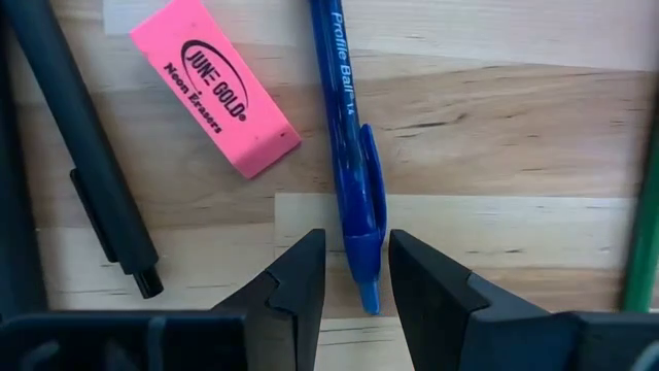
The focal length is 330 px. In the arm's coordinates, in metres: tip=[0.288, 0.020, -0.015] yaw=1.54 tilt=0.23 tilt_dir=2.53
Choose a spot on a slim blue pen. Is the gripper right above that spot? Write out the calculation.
Slim blue pen: at (355, 161)
Where the gripper would land: (362, 246)
Error right in the picture ≈ -0.004 m
Error up in the picture ≈ 0.029 m
Picture right, in the arm's axes = (cos(yaw), sin(yaw)) = (cos(1.54), sin(1.54)) = (0.031, 1.000)
Picture up, in the arm's axes = (-sin(yaw), cos(yaw)) = (-1.000, 0.031)
Move = error right × picture right + error up × picture up = -0.004 × (0.031, 1.000) + 0.029 × (-1.000, 0.031) = (-0.029, -0.003) m
Target = tip + move = (0.288, 0.020) + (-0.029, -0.003) = (0.259, 0.017) m
Length of the move = √((-0.029)² + (-0.003)²) = 0.029 m
Lined up (within 0.02 m)? 0.029 ≥ 0.02, so no
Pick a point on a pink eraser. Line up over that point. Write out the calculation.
Pink eraser: at (181, 41)
Where the gripper would land: (362, 246)
Error right in the picture ≈ -0.051 m
Error up in the picture ≈ 0.061 m
Picture right, in the arm's axes = (cos(yaw), sin(yaw)) = (cos(1.54), sin(1.54)) = (0.031, 1.000)
Picture up, in the arm's axes = (-sin(yaw), cos(yaw)) = (-1.000, 0.031)
Move = error right × picture right + error up × picture up = -0.051 × (0.031, 1.000) + 0.061 × (-1.000, 0.031) = (-0.063, -0.049) m
Target = tip + move = (0.288, 0.020) + (-0.063, -0.049) = (0.225, -0.029) m
Length of the move = √((-0.063)² + (-0.049)²) = 0.080 m
Lined up to begin with (within 0.02 m)? 0.080 ≥ 0.02, so no
